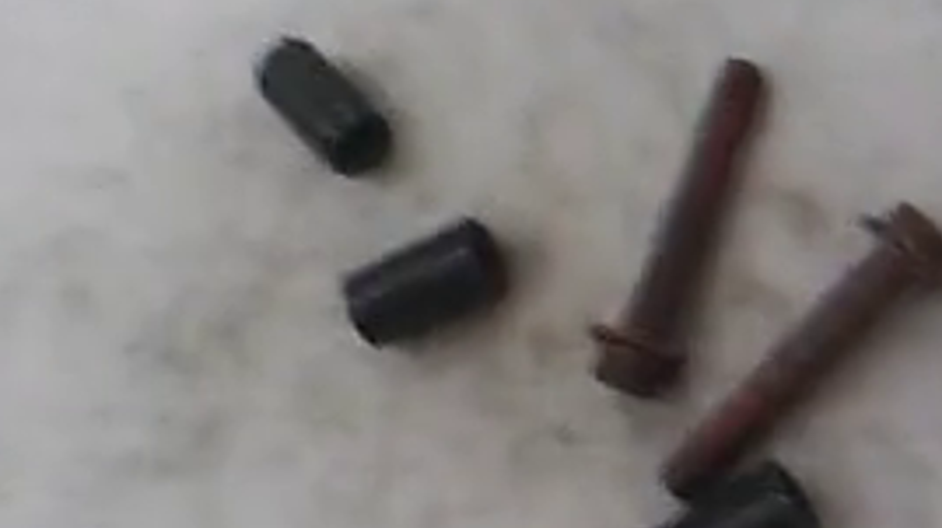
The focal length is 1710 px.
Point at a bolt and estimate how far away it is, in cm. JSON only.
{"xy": [912, 253], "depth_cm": 32.8}
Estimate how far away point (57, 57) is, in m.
0.47
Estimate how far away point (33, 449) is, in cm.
43.0
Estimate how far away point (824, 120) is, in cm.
36.0
